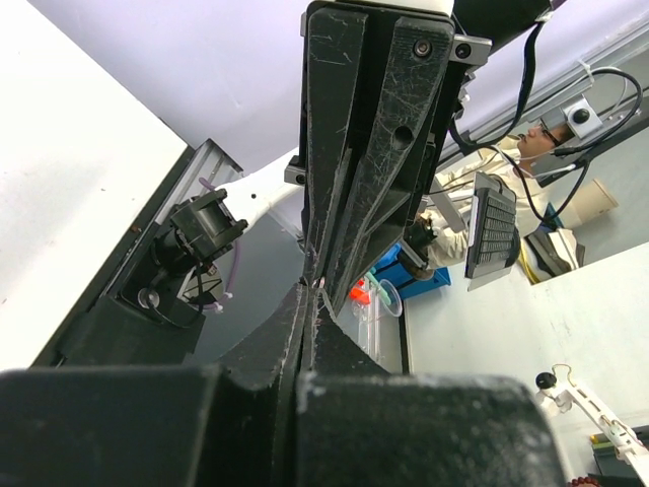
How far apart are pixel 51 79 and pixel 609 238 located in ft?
9.788

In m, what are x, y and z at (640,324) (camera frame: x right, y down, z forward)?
(1.545, 0.369, 1.914)

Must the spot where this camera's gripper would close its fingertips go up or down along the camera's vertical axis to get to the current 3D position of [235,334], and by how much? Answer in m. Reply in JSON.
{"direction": "down", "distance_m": 0.119}

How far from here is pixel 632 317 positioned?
1955 mm

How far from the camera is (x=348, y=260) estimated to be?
0.529 feet

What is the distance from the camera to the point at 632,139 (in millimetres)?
2844

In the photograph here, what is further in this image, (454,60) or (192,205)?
(192,205)

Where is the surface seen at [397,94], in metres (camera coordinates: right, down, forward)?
(0.029, -0.060, 0.155)

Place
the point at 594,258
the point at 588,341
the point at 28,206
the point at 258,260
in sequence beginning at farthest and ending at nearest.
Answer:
the point at 594,258 > the point at 588,341 > the point at 258,260 > the point at 28,206

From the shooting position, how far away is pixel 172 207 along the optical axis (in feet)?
2.103

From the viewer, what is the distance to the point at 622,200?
2.628 metres

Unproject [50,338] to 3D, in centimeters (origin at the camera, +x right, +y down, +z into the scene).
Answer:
(-29.2, 9.7, 42.3)

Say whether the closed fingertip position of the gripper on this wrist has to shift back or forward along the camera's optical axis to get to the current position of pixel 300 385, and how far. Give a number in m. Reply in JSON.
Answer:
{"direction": "back", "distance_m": 0.114}

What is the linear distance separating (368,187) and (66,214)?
47.7cm

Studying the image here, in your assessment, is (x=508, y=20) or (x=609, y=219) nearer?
(x=508, y=20)

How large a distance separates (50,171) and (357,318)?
662 millimetres

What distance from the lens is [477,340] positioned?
7.872 ft

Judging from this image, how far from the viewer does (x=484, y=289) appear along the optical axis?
8.441 feet

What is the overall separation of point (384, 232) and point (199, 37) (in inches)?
24.24

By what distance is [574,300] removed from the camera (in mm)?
2184

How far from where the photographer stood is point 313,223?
0.531 ft

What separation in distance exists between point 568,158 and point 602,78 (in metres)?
0.173

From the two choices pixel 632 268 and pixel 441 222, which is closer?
pixel 441 222

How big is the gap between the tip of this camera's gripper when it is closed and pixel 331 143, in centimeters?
6.2

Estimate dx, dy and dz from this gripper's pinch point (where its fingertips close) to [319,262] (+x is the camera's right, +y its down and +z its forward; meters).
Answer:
(0.004, -0.011, 0.010)

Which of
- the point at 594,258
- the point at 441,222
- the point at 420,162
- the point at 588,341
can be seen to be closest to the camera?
the point at 420,162

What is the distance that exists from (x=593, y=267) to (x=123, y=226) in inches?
97.40
